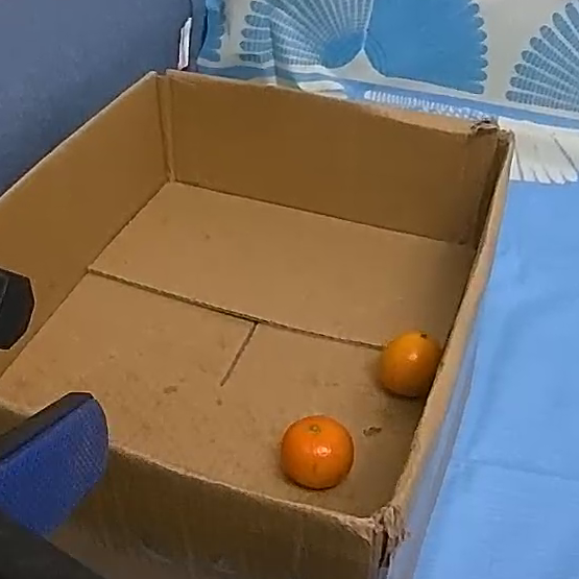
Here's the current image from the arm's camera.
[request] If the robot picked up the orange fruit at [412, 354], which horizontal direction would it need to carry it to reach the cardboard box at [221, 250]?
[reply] left
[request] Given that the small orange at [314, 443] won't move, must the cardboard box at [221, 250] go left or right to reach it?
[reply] right
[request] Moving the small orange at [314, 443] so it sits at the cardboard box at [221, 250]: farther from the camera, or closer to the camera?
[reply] farther
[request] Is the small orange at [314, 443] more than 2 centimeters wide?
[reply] yes
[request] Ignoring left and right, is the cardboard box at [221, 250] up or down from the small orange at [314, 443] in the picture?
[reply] up
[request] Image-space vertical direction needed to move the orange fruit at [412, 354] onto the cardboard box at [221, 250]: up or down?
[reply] up
